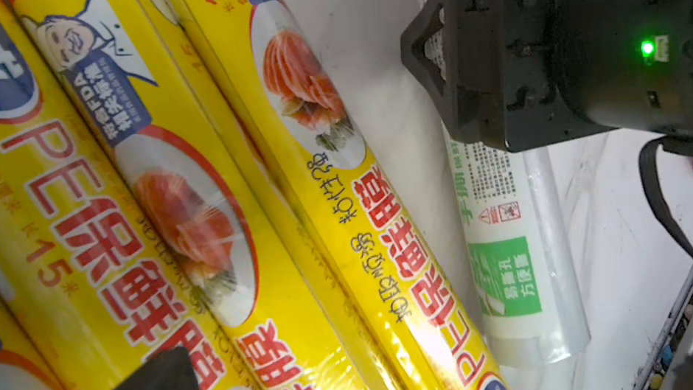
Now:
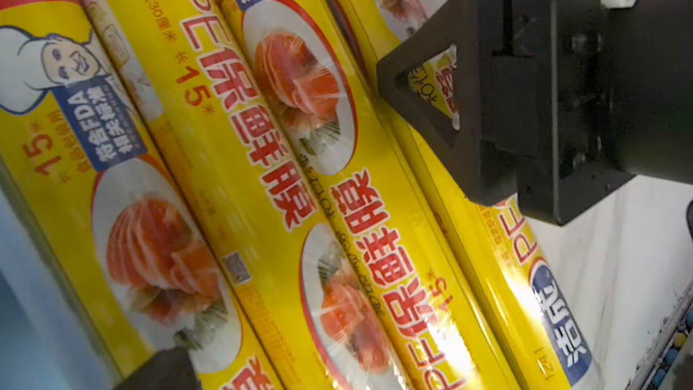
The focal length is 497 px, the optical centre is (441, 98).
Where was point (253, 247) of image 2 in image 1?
out of view
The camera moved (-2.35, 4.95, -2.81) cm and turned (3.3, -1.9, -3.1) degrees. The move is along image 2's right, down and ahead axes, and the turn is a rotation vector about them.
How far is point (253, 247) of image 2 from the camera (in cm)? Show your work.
Same point in image 1: out of view, so can't triangulate
Estimated depth ~ 17.2 cm
